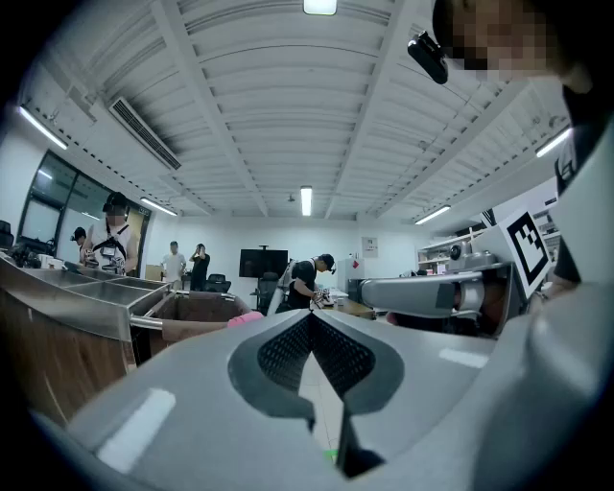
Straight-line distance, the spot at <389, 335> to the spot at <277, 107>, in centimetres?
roughly 213 centimetres
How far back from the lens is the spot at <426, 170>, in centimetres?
217 centimetres or so.
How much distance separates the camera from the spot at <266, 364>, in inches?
Its depth is about 2 inches.
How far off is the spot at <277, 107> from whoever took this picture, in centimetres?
Estimated at 136 centimetres.
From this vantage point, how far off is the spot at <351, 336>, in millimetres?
The spot at <351, 336> sits about 67 millimetres away.
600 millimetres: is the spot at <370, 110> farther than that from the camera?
Yes
